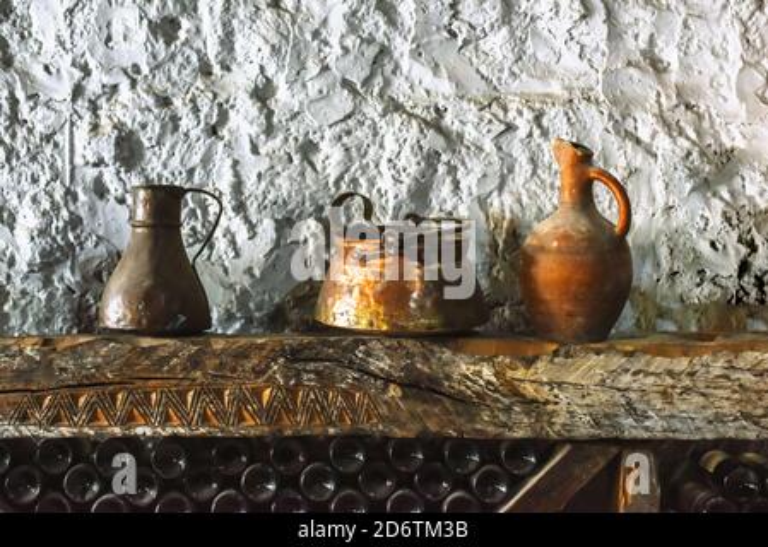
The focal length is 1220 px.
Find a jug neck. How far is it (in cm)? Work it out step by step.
Location: (573, 173)
Edge pixels: (567, 141), (578, 205)
Apparent span = sqrt((578 - 567)^2 + (205 - 141)^2) = 65 px
Real span ≈ 11.5 cm
Distance from the camera = focal length * real span / apparent span = 1220 * 11.5 / 65 = 215.8 cm
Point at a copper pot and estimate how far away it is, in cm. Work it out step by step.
Location: (404, 291)
Edge pixels: (329, 267), (481, 296)
Apparent span = sqrt((481 - 329)^2 + (296 - 267)^2) = 155 px
Real span ≈ 26.5 cm
Distance from the camera = focal length * real span / apparent span = 1220 * 26.5 / 155 = 208.6 cm
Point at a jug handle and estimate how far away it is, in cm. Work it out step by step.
Location: (216, 221)
Edge pixels: (194, 267), (209, 192)
Apparent span = sqrt((209 - 194)^2 + (267 - 192)^2) = 76 px
Real span ≈ 13.8 cm
Distance from the camera = focal length * real span / apparent span = 1220 * 13.8 / 76 = 221.5 cm
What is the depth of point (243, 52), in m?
2.327
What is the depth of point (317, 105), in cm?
232.3
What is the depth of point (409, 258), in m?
2.088
